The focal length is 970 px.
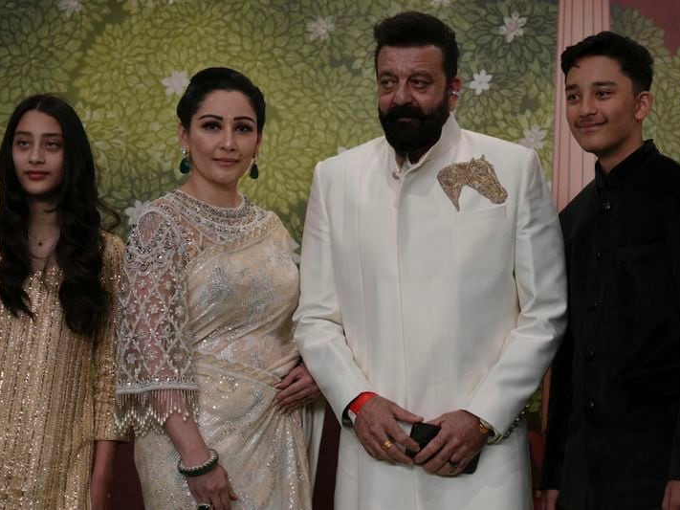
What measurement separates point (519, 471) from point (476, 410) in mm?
230

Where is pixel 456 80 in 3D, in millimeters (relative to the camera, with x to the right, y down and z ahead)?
(320, -477, 2657)

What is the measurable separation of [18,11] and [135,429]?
85.0 inches

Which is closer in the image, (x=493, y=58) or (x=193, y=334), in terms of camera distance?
(x=193, y=334)

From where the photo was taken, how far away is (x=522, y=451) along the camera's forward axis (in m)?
2.54

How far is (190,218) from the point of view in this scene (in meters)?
2.70

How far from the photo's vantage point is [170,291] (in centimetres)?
256

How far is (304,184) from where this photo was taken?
3.91m

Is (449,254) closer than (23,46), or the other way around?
(449,254)

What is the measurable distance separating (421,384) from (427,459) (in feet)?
0.66

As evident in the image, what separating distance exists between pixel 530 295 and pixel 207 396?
90 centimetres

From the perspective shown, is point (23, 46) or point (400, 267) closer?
point (400, 267)

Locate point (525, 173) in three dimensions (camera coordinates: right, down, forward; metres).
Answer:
(0.49, -0.22, 2.57)

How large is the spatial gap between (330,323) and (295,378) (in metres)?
0.20

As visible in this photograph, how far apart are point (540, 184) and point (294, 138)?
1528 millimetres

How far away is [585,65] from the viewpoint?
8.84 feet

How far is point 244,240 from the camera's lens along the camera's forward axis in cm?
276

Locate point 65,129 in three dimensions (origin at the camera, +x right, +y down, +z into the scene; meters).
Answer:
(-0.80, -0.37, 2.85)

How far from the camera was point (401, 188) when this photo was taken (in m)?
2.61

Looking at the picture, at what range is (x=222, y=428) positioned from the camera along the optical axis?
260 cm

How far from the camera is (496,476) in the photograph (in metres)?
2.48
